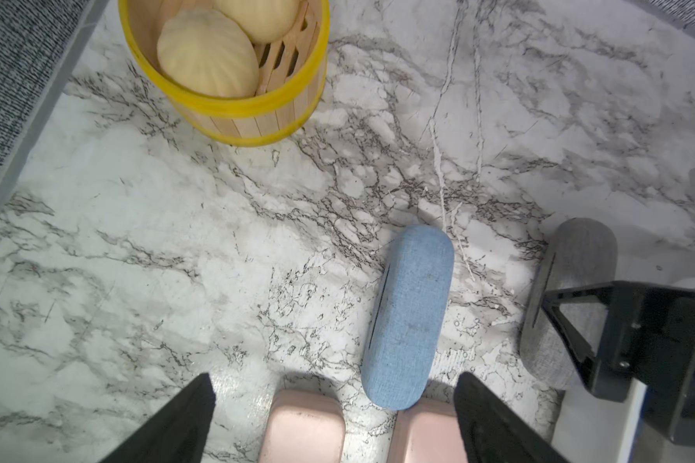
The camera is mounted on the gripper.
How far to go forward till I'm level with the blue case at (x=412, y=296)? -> Around 11.8 centimetres.
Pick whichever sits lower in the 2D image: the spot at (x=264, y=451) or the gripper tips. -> The spot at (x=264, y=451).
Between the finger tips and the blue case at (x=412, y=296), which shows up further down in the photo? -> The finger tips.
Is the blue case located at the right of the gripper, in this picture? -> Yep.
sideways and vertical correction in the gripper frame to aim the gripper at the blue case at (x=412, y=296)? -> Right by 7.4 centimetres / down by 5.7 centimetres.
